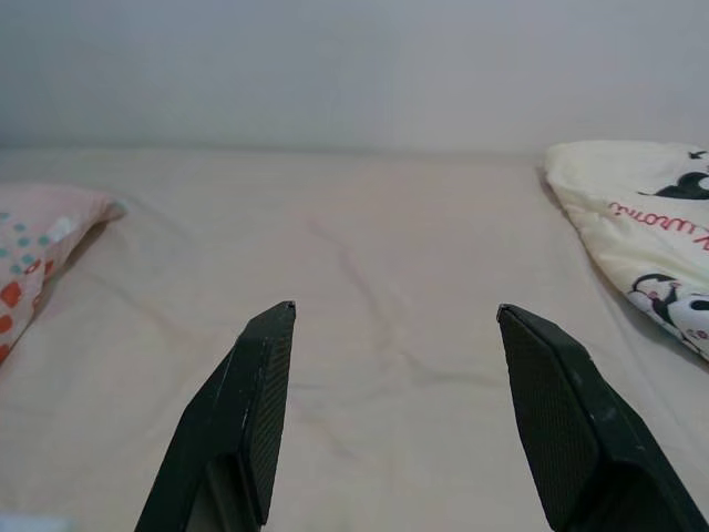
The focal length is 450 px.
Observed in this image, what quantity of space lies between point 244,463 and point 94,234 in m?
0.761

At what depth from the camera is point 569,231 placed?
0.695 metres

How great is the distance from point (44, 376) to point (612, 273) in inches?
27.31

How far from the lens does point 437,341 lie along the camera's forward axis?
53.4cm

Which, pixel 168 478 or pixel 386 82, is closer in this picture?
pixel 168 478

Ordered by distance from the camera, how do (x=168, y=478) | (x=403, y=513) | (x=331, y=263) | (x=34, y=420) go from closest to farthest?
(x=168, y=478), (x=403, y=513), (x=34, y=420), (x=331, y=263)

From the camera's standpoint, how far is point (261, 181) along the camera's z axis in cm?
82.9

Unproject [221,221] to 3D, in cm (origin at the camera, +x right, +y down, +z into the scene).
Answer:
(-21.9, -6.6, 74.4)

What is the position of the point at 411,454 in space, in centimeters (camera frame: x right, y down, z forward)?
(5.4, 18.3, 42.9)

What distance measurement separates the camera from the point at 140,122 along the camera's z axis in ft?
2.983

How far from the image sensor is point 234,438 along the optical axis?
0.067 metres

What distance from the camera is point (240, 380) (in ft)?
0.252

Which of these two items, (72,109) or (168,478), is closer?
(168,478)

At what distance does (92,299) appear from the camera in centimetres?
60.1

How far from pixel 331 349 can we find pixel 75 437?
27.2 centimetres

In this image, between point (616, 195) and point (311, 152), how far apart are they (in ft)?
1.793

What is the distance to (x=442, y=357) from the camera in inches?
20.35

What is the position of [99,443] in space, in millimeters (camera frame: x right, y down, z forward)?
(-251, 179, 444)

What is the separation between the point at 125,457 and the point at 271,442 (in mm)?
431

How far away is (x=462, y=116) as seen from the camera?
0.855 metres

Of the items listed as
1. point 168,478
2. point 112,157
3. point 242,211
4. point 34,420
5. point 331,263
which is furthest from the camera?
point 112,157

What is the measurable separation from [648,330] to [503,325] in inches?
20.84

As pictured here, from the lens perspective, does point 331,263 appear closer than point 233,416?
No
